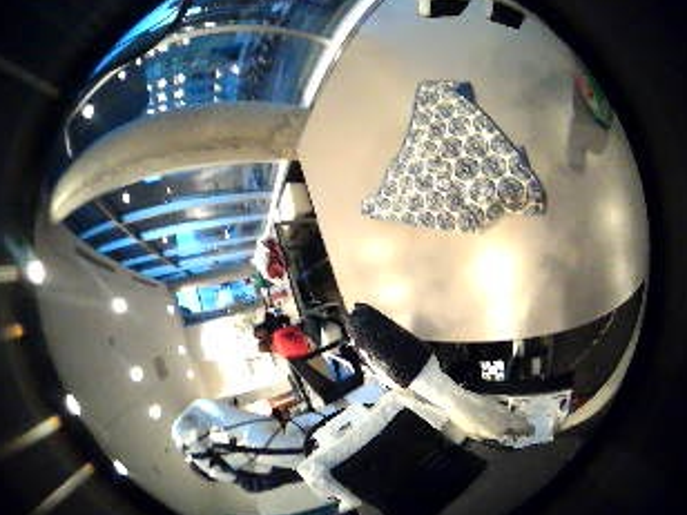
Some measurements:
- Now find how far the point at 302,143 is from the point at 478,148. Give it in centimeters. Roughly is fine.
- 80 centimeters
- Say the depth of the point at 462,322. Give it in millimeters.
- 287 millimeters
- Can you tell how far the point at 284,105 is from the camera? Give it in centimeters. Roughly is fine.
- 115 centimeters
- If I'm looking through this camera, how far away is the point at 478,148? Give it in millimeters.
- 174 millimeters
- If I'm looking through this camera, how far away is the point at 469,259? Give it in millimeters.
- 264 millimeters
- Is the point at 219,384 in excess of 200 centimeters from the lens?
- Yes
